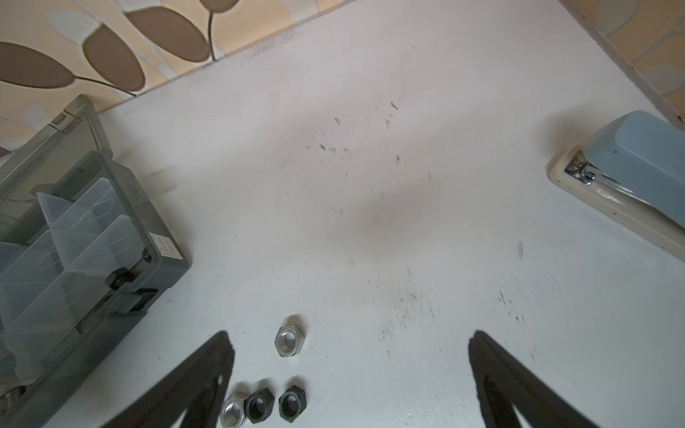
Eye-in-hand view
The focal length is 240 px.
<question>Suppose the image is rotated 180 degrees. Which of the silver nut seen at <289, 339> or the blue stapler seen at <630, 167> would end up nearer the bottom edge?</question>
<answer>the blue stapler</answer>
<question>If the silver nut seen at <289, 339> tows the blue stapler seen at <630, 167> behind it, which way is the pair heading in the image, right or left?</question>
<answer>left</answer>
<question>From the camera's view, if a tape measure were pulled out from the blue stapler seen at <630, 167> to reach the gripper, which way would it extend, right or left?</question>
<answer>left</answer>
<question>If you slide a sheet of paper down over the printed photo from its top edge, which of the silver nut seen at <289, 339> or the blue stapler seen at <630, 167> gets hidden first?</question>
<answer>the blue stapler</answer>
